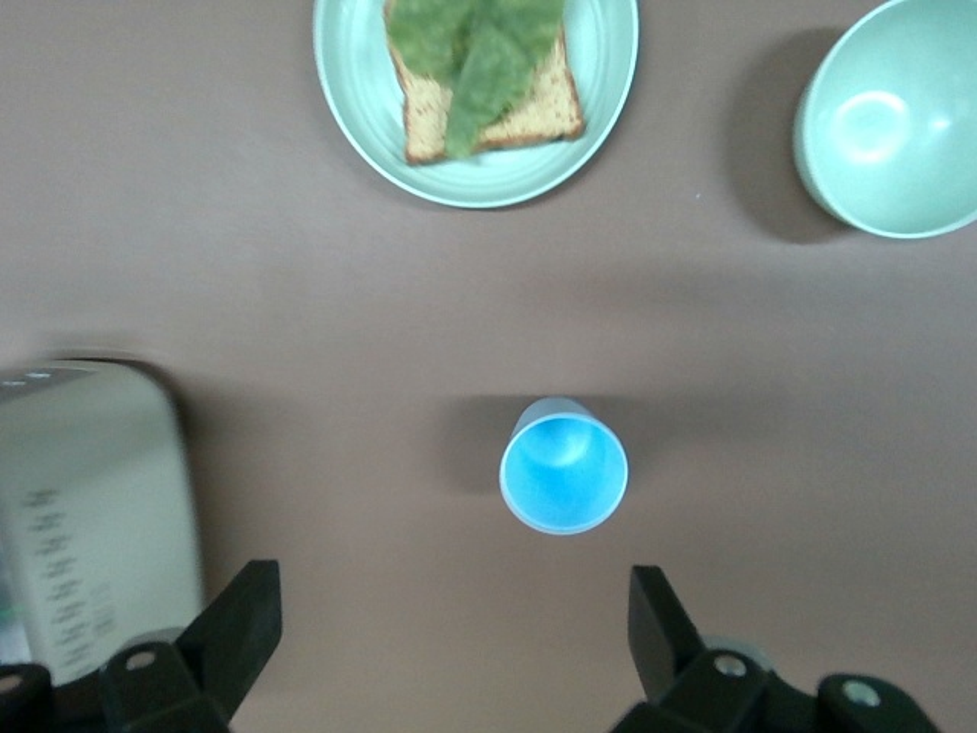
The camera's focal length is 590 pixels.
- claw tip to the small light-blue plastic cup distance: 0.285m
